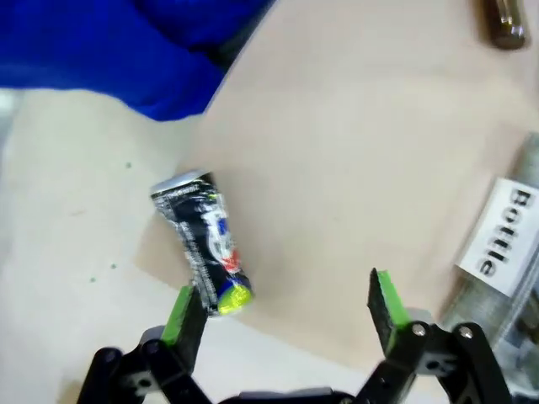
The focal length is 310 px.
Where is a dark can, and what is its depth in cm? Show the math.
Pixel: (202, 243)
Opposite edges: (177, 176), (240, 308)
Size in pixels = √((240 − 177)² + (308 − 176)²) = 146 px
True size ≈ 10.8 cm
Depth = focal length × true size / size in pixels = 310 × 10.8 / 146 = 22.9 cm
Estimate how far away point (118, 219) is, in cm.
111.1
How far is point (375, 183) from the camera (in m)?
0.264
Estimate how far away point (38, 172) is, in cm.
105.4
